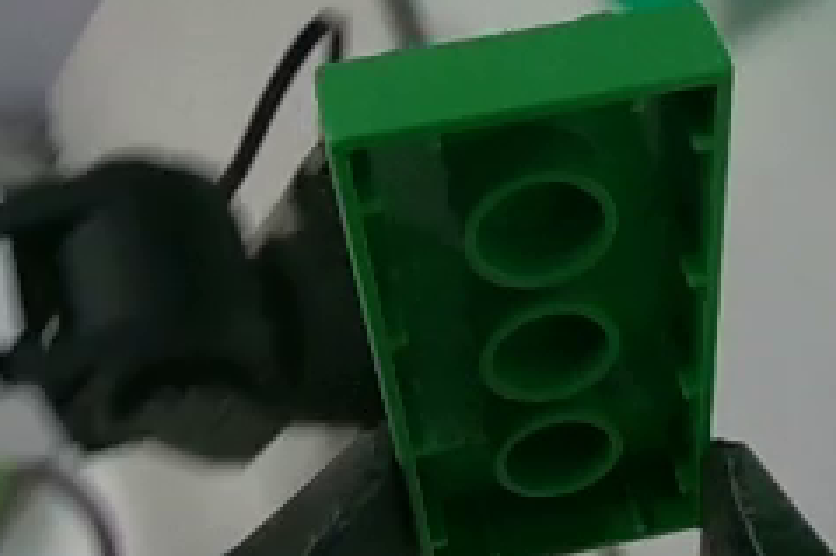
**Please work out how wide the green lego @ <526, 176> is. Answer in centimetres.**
Close to 3.1cm.

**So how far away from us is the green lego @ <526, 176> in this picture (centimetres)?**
Somewhere near 11.1cm.

